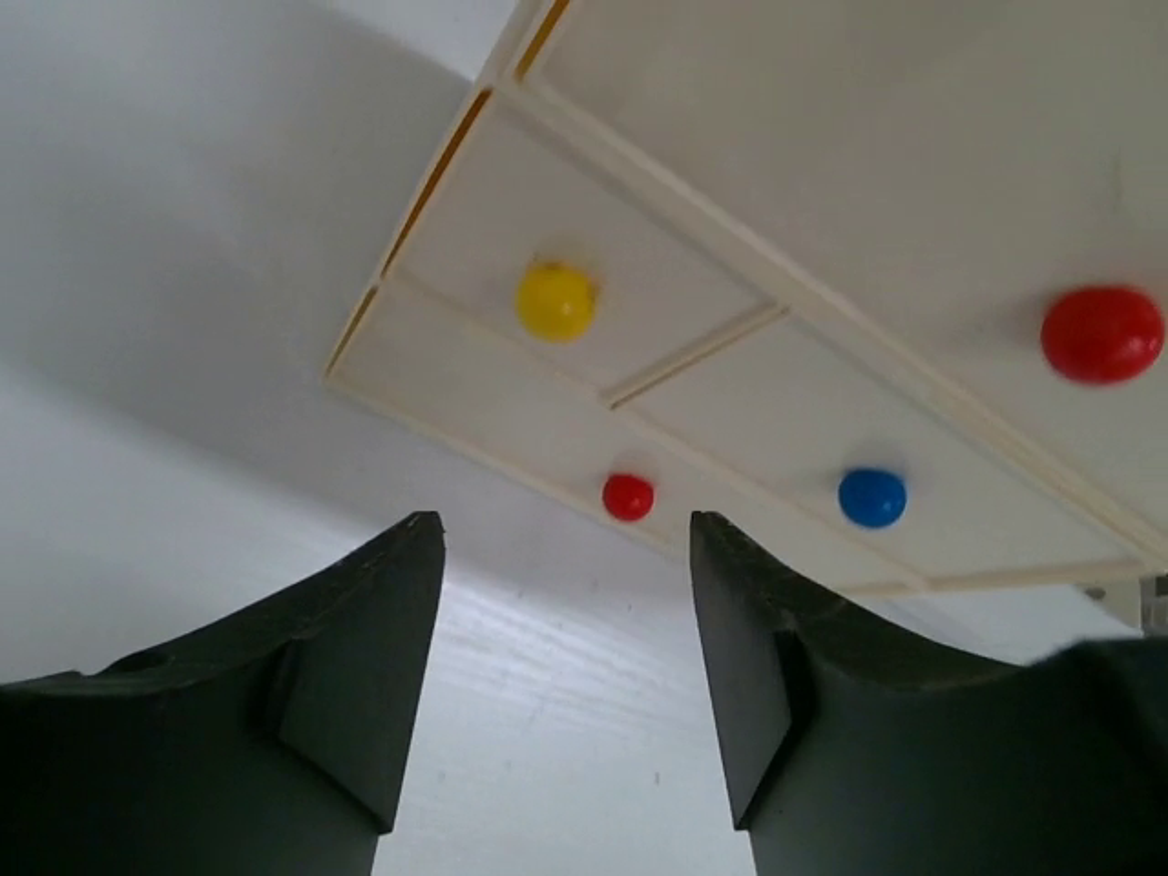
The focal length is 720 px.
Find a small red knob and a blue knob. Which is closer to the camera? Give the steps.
Small red knob: at (630, 495), depth ≈ 25.7 cm
Blue knob: at (871, 495), depth ≈ 20.6 cm
Comparison: 20.6 < 25.7
Closer to the camera: blue knob
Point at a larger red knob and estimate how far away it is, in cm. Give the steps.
Pixel: (1099, 333)
Edges: (1102, 285), (1102, 385)
Span in pixels = 385 - 285 = 100 px
Physical span ≈ 1.8 cm
Distance = focal length × physical span / span in pixels = 720 × 1.8 / 100 = 13.0 cm
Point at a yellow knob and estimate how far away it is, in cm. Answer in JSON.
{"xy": [557, 302], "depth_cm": 16.5}
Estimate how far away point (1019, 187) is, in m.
0.114
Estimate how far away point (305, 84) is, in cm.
28.4
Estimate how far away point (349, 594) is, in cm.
9.7
